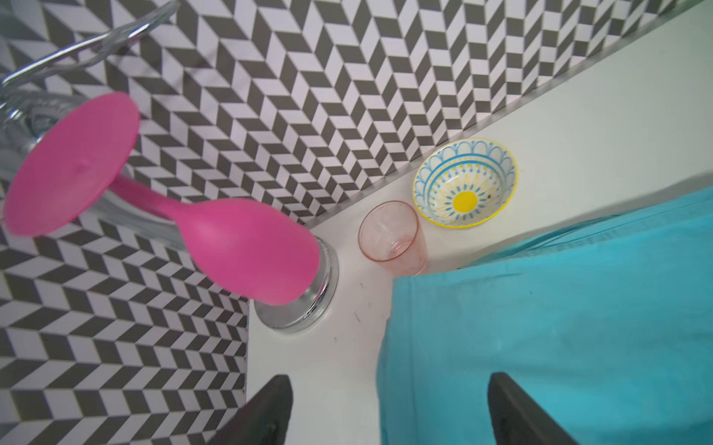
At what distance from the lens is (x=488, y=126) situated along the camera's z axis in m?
0.395

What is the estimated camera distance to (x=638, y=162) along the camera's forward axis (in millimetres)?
281

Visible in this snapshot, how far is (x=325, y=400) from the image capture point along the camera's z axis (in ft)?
1.024

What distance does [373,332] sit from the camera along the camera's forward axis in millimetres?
324

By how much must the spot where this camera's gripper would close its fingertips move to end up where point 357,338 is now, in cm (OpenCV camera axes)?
(-1.6, 8.1, 23.4)

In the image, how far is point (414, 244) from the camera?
11.18 inches

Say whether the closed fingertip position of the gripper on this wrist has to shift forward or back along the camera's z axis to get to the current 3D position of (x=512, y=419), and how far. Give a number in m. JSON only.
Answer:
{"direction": "back", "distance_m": 0.024}

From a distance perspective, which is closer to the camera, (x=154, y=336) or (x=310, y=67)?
(x=310, y=67)

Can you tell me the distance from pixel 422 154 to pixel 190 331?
0.458 metres

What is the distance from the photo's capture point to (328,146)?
0.371 metres

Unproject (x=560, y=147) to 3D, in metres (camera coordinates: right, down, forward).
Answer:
(0.252, -0.107, 0.330)

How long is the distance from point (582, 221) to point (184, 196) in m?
0.515

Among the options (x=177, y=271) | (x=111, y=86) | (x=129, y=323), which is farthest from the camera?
(x=177, y=271)

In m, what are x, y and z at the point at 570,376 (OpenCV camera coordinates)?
(0.182, 0.122, 0.226)

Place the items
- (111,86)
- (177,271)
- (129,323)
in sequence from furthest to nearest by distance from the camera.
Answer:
(177,271) → (129,323) → (111,86)

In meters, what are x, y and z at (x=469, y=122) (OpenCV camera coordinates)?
(0.157, -0.165, 0.397)

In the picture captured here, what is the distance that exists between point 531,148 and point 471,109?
0.102 m

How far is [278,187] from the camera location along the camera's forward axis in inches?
15.64

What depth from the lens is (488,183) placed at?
331 mm

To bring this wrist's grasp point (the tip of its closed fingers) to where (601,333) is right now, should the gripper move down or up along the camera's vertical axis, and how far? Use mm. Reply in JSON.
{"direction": "down", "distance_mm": 36}

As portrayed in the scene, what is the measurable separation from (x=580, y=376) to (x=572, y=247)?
118 millimetres

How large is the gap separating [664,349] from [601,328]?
4.1cm

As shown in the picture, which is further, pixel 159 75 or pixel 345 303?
pixel 345 303

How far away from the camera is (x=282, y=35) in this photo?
263 mm

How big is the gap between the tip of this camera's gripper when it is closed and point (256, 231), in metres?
0.151

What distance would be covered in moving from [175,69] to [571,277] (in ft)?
1.487

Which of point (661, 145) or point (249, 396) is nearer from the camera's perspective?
point (661, 145)
